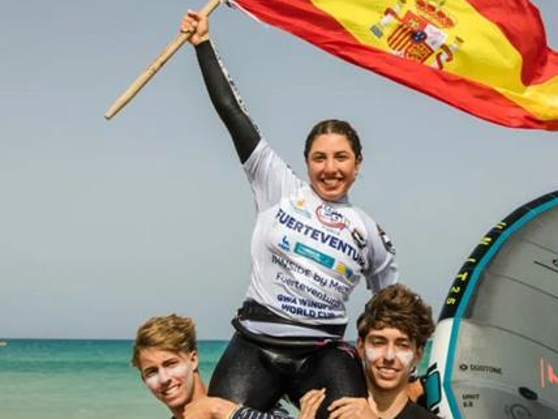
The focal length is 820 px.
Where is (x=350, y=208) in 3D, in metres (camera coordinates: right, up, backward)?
(0.28, 0.01, -3.18)

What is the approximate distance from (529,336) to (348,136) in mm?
1656

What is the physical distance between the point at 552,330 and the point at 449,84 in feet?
4.64

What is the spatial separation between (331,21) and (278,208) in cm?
143

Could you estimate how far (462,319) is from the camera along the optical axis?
3.89 m

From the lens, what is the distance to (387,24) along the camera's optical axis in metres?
4.30

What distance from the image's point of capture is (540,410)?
3851mm

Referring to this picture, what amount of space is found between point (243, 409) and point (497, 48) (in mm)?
2717

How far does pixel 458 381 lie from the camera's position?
3.62 meters

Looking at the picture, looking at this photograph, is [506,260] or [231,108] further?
[506,260]

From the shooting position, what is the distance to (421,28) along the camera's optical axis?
437cm

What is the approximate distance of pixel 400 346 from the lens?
111 inches

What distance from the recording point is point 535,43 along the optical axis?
459 cm

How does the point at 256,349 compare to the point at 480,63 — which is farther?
the point at 480,63

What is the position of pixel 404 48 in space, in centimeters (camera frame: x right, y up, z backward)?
(66, 85, -427)

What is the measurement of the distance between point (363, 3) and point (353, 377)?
7.12ft

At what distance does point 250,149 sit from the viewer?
328 centimetres

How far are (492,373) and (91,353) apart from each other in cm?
4410

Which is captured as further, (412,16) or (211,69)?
(412,16)

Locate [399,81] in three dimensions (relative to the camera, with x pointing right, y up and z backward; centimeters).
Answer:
(62, 66, -417)

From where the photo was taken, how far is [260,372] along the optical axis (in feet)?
9.84
